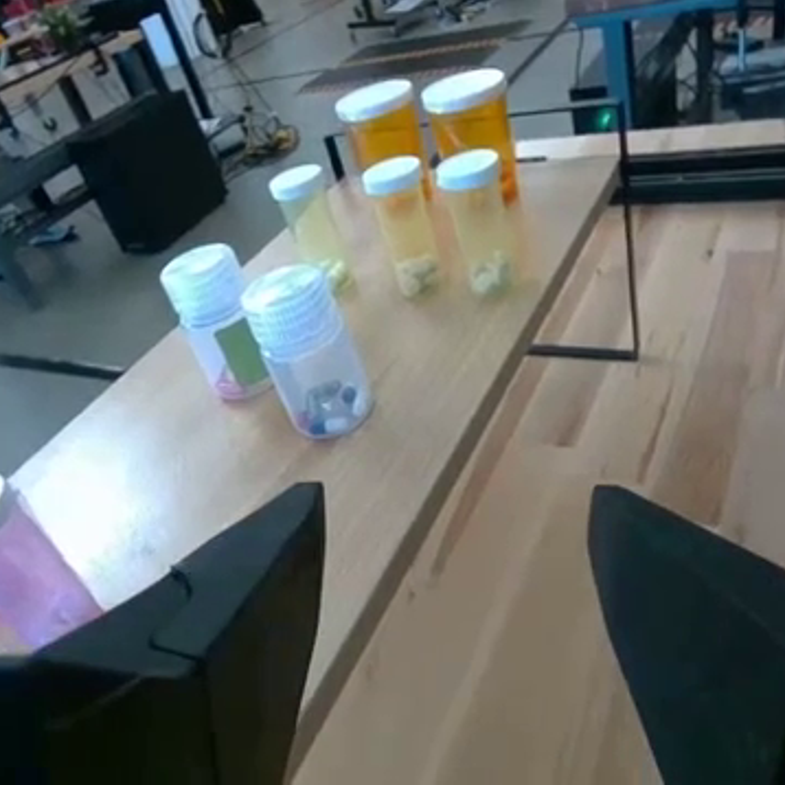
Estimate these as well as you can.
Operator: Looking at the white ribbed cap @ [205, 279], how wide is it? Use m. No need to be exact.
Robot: Approximately 0.03 meters.
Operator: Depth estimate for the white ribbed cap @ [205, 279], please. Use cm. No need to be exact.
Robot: Approximately 28 centimeters.
